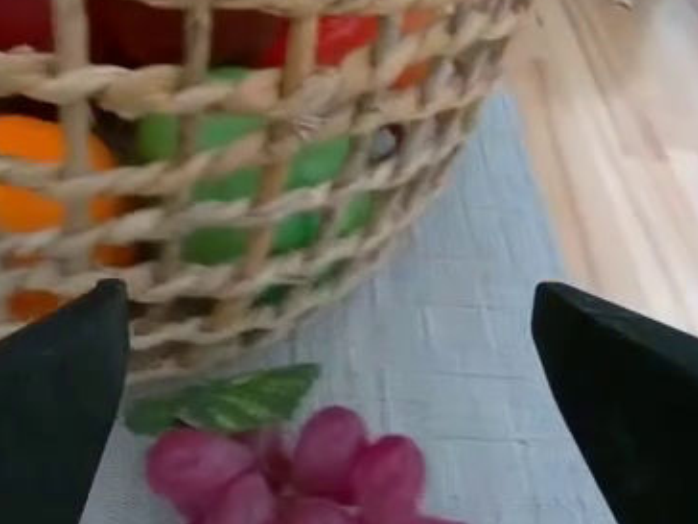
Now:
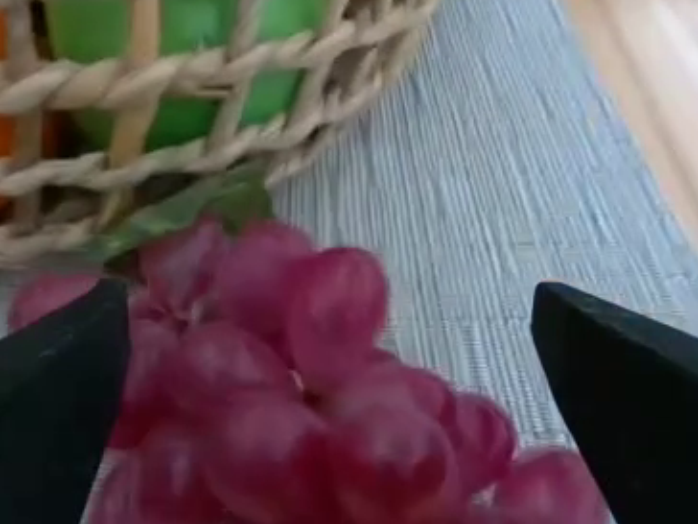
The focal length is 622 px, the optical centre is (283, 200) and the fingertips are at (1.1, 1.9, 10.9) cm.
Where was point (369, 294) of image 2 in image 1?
[416, 473]
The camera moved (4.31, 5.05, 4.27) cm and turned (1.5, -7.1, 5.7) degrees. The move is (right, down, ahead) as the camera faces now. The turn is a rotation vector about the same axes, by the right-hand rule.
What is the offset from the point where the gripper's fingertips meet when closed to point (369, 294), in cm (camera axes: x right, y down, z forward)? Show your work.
Match in image 1: (416, 473)
Lens distortion: small
Corrected for the turn = (416, 473) rotated by (-1.5, 7.1, -5.7) degrees = (530, 484)
Shift in y = 484 − 294 = 190 px
Pixels from centre = 484 − 200 = 284 px
Depth = (focal length × move down − pixels from centre × move ahead) ÷ shift = (622 × 5.05 − 284 × 4.27) ÷ 190 = (3141.1 − 1212.68) ÷ 190 = 1928.42 ÷ 190 = 10.1 cm
Right of the camera = (x − centre x) × depth ÷ focal length = (369 − 283) × 10.1 ÷ 622 = 1.4 cm
Down from the camera = (y − centre y) × depth ÷ focal length = (294 − 200) × 10.1 ÷ 622 = 1.5 cm
From the fingertips = (right, down, depth) − fingertips = (1.4, 1.5, 10.1) − (1.1, 1.9, 10.9) = (0.3, -0.4, -0.8) cm
Is that point where the fingertips would close? yes
